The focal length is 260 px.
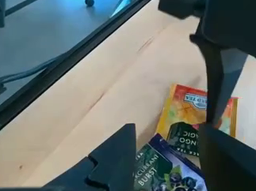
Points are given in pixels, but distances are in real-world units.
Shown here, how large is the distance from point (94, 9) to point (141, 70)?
1848 mm

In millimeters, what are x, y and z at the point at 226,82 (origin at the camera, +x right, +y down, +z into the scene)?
(74, -10, 188)

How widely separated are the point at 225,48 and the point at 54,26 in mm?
1804

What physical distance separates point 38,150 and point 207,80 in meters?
0.142

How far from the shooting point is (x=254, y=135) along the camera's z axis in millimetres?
213

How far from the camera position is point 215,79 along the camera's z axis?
0.186m

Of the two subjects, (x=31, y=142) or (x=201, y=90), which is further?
(x=201, y=90)

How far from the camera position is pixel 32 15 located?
1.933m

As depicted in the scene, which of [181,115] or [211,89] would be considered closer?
[211,89]

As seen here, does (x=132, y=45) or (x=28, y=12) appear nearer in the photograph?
(x=132, y=45)

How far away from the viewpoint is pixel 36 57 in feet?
5.166

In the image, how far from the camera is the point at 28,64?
1534 millimetres

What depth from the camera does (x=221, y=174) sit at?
80 mm

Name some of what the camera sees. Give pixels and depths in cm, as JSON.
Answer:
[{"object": "mango packet", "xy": [196, 117], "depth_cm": 22.3}]

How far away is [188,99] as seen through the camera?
238mm

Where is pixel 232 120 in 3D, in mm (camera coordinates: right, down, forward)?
(93, 22, 223)

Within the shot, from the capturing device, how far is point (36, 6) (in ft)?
6.630

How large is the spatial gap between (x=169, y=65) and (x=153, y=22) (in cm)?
8.8
